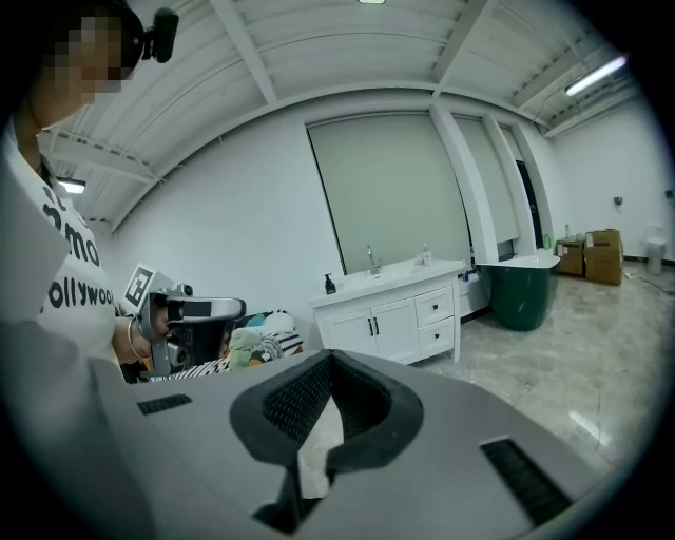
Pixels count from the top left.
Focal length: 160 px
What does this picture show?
A fisheye view over a gray gripper shows a person holding a similar device in a bright room with a white vanity, a green tub and cardboard boxes.

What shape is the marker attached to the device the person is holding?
Square

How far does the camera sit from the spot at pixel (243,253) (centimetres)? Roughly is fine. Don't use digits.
One hundred forty centimetres

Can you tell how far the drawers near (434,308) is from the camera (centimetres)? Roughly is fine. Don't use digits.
Ninety-five centimetres

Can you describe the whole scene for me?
A person in a white shirt with dark lettering stands at the left, holding a handheld device with a black and white square marker, near a pile of fabrics. Behind them, a white vanity with a faucet and bottles stands before a large covered window, with a dark green tub and cardboard boxes further right. The room has white walls, a shiny stone-look floor and a white ceiling with exposed beams.

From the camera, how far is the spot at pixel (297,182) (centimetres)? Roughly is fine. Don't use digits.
One hundred thirty-three centimetres

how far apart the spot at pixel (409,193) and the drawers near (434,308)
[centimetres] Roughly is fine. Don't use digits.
One hundred twenty-one centimetres

